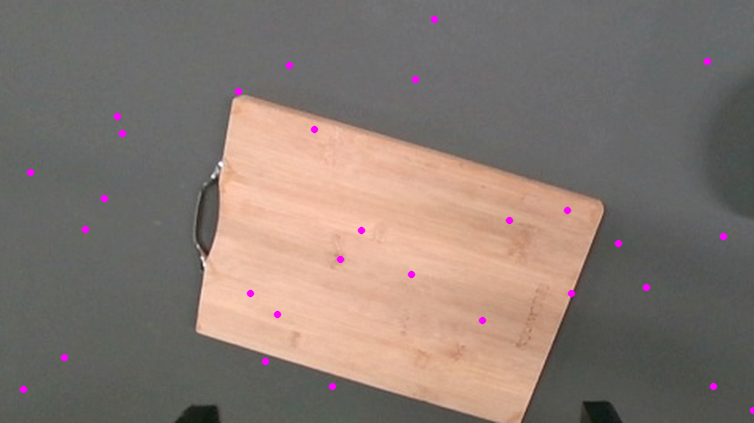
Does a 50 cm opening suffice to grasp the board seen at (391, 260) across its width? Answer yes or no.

Yes.

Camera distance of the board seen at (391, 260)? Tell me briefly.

The estimated depth of the board seen at (391, 260) from the camera is 55.7 cm.

